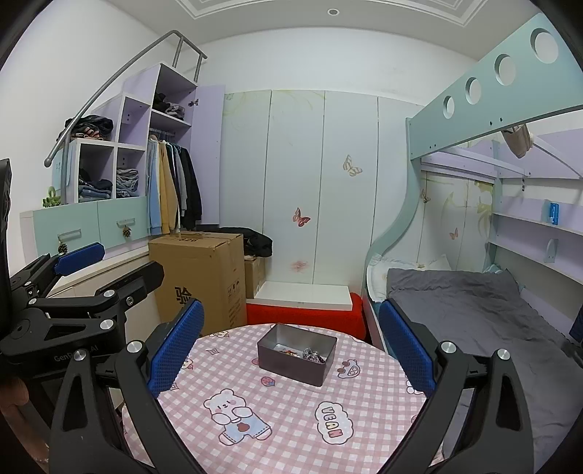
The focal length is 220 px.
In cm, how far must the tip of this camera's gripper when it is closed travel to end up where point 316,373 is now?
32.0

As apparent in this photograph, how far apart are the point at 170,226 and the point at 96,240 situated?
49.2 centimetres

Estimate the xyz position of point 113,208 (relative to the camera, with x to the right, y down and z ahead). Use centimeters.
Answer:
(-87.5, -14.4, 85.7)

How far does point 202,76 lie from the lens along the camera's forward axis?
145.4cm

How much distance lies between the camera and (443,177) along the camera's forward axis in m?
1.350

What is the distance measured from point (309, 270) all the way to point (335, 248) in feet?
0.813

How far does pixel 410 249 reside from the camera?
1490mm

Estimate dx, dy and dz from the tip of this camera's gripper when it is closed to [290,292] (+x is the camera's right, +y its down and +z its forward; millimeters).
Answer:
(-4, 340, 1371)

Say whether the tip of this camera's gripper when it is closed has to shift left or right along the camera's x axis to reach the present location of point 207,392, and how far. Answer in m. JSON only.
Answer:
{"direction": "left", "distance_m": 0.157}

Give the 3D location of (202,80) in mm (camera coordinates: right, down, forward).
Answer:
(-751, -1333, 1461)

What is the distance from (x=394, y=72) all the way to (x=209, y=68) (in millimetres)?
1512

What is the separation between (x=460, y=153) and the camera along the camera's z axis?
37.80 inches

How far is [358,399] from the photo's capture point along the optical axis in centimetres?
32.3

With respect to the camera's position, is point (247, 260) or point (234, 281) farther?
point (247, 260)

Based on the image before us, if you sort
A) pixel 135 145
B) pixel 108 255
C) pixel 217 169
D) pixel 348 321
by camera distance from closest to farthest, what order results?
pixel 108 255 → pixel 135 145 → pixel 348 321 → pixel 217 169

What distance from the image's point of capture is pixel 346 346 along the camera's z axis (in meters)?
0.488

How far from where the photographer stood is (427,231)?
1.445 meters

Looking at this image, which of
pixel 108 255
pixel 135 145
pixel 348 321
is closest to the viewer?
pixel 108 255

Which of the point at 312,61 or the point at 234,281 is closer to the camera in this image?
the point at 234,281

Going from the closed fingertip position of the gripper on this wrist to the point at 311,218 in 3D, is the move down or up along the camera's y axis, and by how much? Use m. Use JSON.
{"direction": "up", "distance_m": 0.165}

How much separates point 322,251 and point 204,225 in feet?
2.914

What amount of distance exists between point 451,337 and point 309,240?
1.121 m

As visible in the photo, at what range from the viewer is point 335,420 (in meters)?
0.278

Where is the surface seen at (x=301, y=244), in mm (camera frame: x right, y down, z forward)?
(77, 48, 1610)

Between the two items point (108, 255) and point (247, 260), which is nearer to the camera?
point (108, 255)

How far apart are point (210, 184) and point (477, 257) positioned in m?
2.209

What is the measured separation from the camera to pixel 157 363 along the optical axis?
0.204ft
